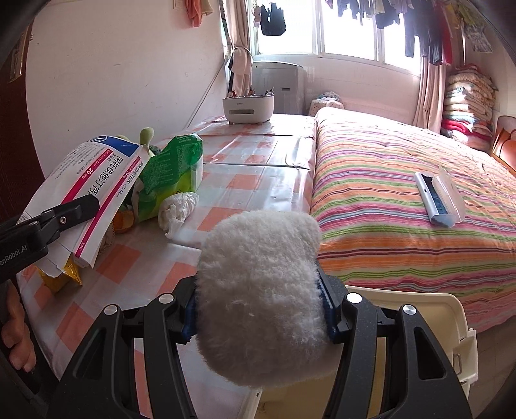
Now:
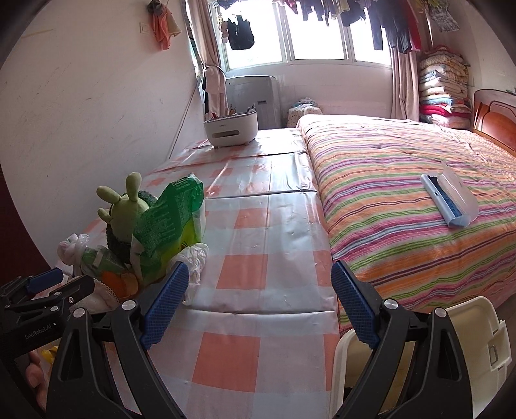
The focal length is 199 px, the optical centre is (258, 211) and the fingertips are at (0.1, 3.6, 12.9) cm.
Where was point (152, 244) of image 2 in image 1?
[151, 183]
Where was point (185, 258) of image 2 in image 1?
[176, 199]
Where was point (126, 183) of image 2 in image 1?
[140, 135]
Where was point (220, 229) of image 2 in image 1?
[214, 187]
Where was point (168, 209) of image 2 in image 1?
[169, 156]
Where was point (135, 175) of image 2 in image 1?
[148, 130]
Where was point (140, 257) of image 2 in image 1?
[139, 194]
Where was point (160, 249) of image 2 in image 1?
[157, 190]
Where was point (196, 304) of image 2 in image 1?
[176, 239]
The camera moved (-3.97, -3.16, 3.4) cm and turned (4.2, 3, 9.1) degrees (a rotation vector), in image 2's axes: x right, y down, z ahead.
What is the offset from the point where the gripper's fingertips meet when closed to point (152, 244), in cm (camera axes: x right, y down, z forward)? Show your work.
In image 1: (151, 183)
Lens distortion: too large to triangulate
Depth ≈ 18.9 cm
Right of the camera ≈ -11.4 cm
Down from the camera ≈ 3.4 cm
Offset = (right, down, depth) − fingertips = (-11.4, 3.4, 18.9) − (0.1, 3.6, 12.9) = (-11.5, -0.2, 6.0) cm
Is that point where the fingertips would close? no
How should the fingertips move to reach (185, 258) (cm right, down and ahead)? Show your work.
In image 1: (176, 199)
Lens distortion: too large to triangulate
Depth ≈ 20.4 cm
Right of the camera ≈ -8.0 cm
Down from the camera ≈ 5.1 cm
Offset = (right, down, depth) − fingertips = (-8.0, 5.1, 20.4) − (0.1, 3.6, 12.9) = (-8.1, 1.5, 7.5) cm
Is that point where the fingertips would close? no
